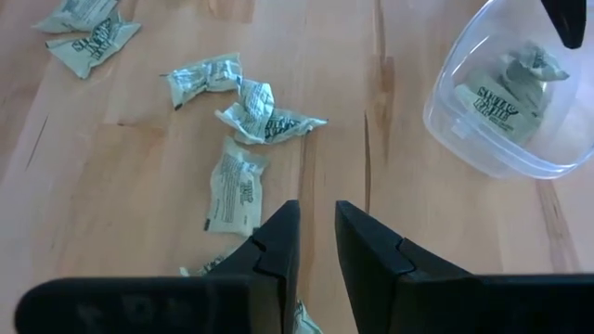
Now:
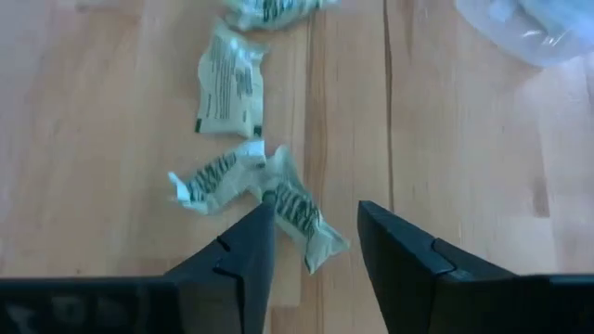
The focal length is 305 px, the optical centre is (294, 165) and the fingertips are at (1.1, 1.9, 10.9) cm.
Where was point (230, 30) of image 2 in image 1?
[237, 145]
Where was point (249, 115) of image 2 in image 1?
[249, 219]
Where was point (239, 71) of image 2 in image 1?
[243, 183]
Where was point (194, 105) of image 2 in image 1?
[205, 207]
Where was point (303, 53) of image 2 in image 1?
[296, 164]
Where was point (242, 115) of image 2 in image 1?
[244, 219]
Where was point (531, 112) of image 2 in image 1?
[490, 213]
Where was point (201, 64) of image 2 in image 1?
[213, 175]
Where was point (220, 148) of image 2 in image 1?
[223, 247]
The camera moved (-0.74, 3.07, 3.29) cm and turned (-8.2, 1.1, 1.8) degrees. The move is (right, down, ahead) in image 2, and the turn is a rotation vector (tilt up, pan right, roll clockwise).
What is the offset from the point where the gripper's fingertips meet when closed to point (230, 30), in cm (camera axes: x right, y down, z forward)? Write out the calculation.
In image 1: (237, 145)
Lens distortion: small
With the camera's turn undone = (237, 145) rotated by (8.2, -1.1, -1.8) degrees = (228, 102)
Disparity in y = 102 - 30 = 72 px
Pixels from centre = 102 - 165 = -63 px
Depth = (focal length * move down - pixels from centre * move ahead) / disparity = (305 * 3.07 - (-63) * 3.29) / 72 = (936.35 - (-207.27)) / 72 = 1143.62 / 72 = 15.9 cm
Right of the camera = (x - centre x) * depth / focal length = (230 - 294) * 15.9 / 305 = -3.3 cm
Down from the camera = (y - centre y) * depth / focal length = (30 - 165) * 15.9 / 305 = -7.0 cm
Offset = (right, down, depth) - fingertips = (-3.3, -7.0, 15.9) - (1.1, 1.9, 10.9) = (-4.4, -8.9, 5.0) cm
Is that point where the fingertips would close? no
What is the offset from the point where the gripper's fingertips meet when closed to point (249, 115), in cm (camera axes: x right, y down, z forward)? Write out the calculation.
In image 1: (249, 219)
Lens distortion: small
With the camera's turn undone = (249, 219) rotated by (8.2, -1.1, -1.8) degrees = (245, 176)
Disparity in y = 176 - 115 = 61 px
Pixels from centre = 176 - 165 = 11 px
Depth = (focal length * move down - pixels from centre * move ahead) / disparity = (305 * 3.07 - 11 * 3.29) / 61 = (936.35 - 36.19) / 61 = 900.16 / 61 = 14.8 cm
Right of the camera = (x - centre x) * depth / focal length = (249 - 294) * 14.8 / 305 = -2.2 cm
Down from the camera = (y - centre y) * depth / focal length = (115 - 165) * 14.8 / 305 = -2.4 cm
Offset = (right, down, depth) - fingertips = (-2.2, -2.4, 14.8) - (1.1, 1.9, 10.9) = (-3.3, -4.3, 3.9) cm
Is that point where the fingertips would close? no
